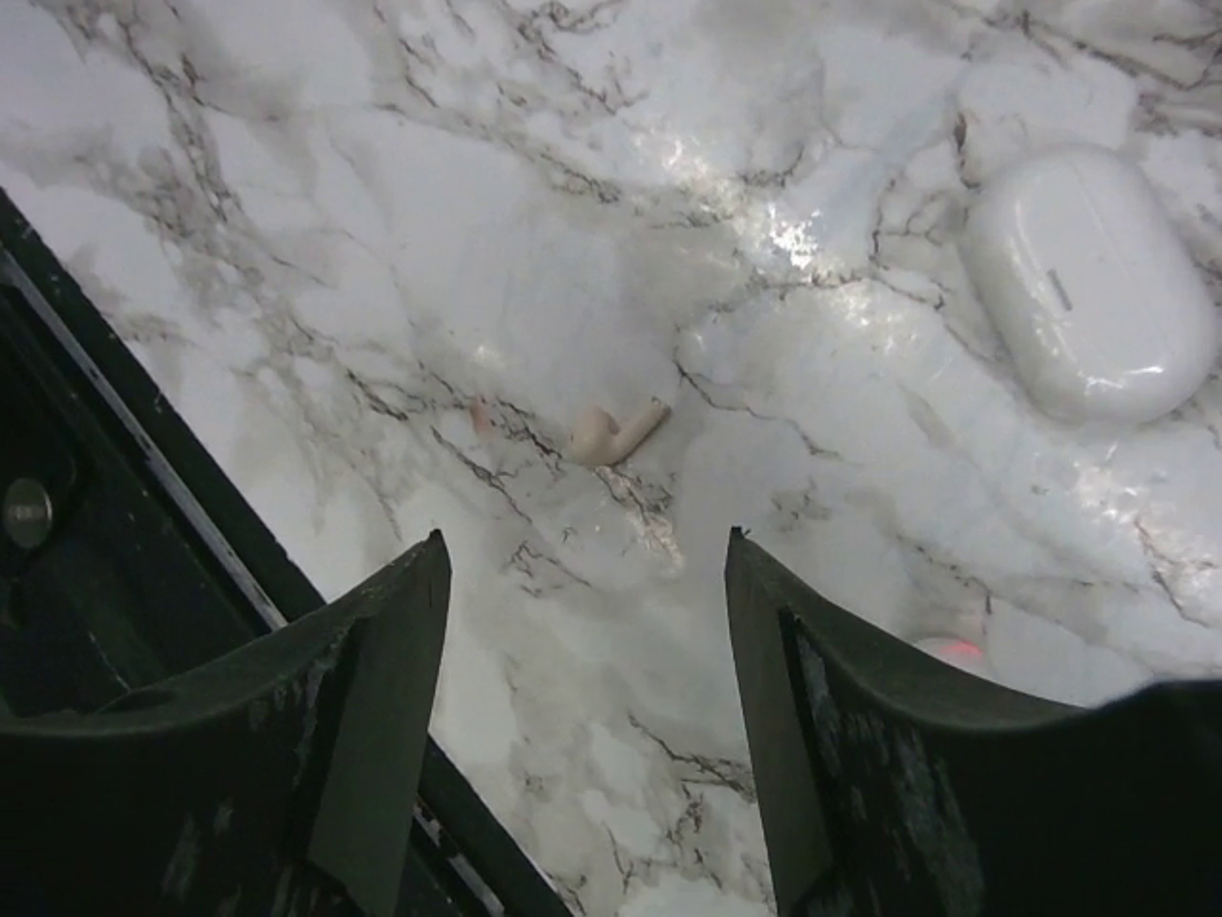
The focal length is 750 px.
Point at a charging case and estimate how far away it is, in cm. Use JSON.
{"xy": [1083, 276], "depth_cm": 16.5}
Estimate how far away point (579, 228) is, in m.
0.233
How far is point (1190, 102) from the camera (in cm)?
17.7
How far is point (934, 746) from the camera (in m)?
0.049
